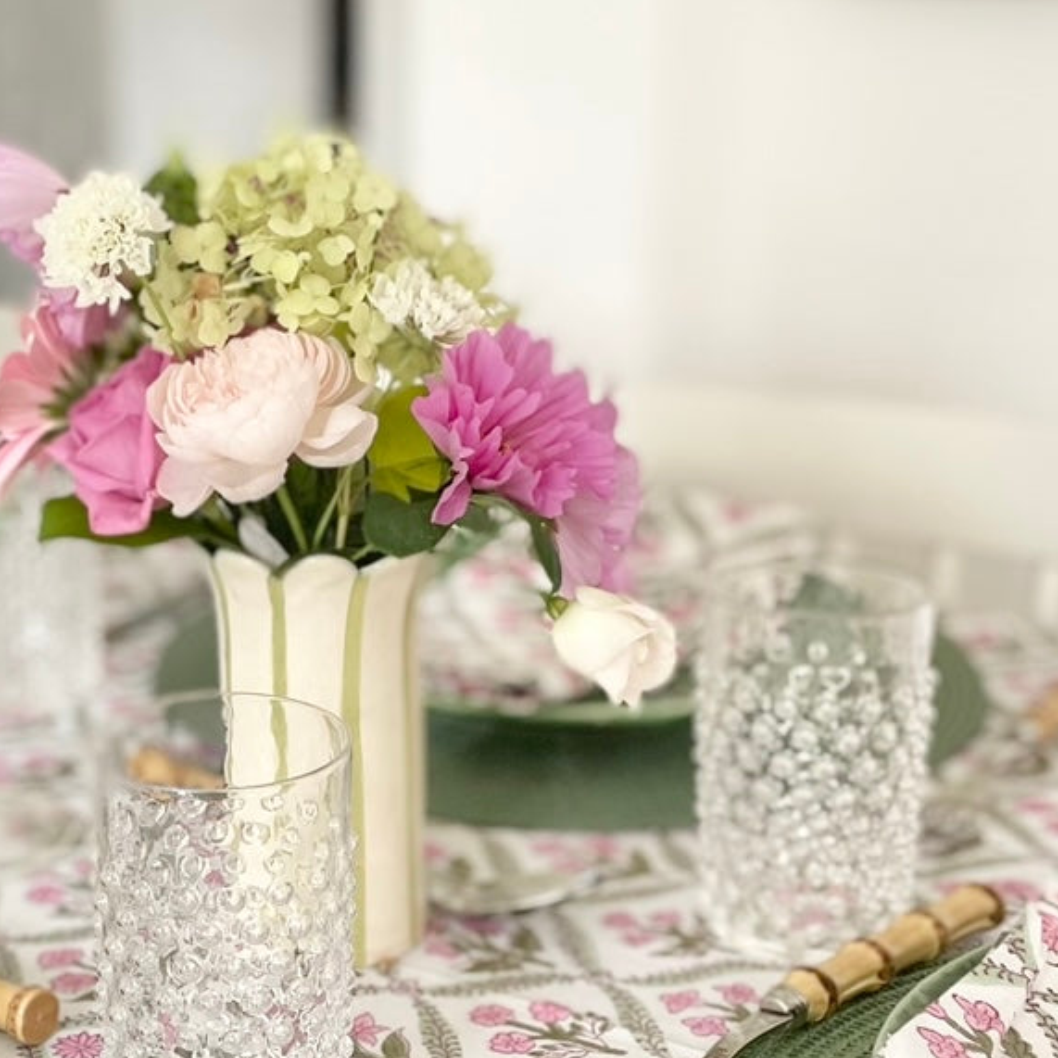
**Question:** What's the depth of pixel (386,832) in this frame? Reply in plain English.
**Answer:** The depth is 44.3 inches.

**Question:** From this vantage point, how far off is the green woven placemat located at (577,753)? Reply in plain English.
**Answer:** I'd estimate 51.1 inches.

**Question:** Range to the silver spoon located at (762,1020)? Reply in plain English.
**Answer:** About 41.5 inches.

**Question:** does the flower bouquet located at (304,434) sit further than 20 inches away from the lens
**Answer:** yes

**Question:** i need the depth for the clear drinking glass located at (226,945)
Reply in plain English.
**Answer:** It's 38.8 inches away.

